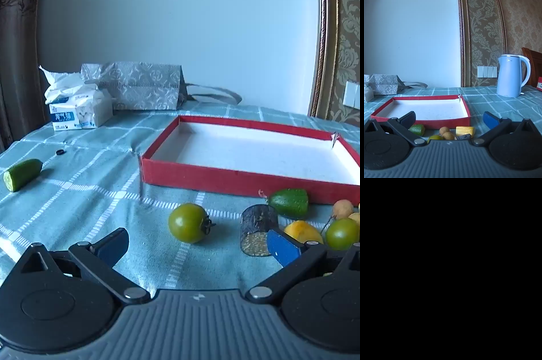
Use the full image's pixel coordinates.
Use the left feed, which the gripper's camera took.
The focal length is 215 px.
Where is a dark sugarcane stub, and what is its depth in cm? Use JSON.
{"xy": [258, 229], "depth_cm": 16.0}
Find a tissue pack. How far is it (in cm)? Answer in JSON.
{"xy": [79, 108], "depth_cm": 39.2}
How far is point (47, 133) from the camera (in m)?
0.410
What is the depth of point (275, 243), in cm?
12.0
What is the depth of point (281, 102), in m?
0.720
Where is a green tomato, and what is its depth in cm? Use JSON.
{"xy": [189, 222], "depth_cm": 17.1}
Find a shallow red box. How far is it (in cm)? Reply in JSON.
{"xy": [224, 174], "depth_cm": 22.8}
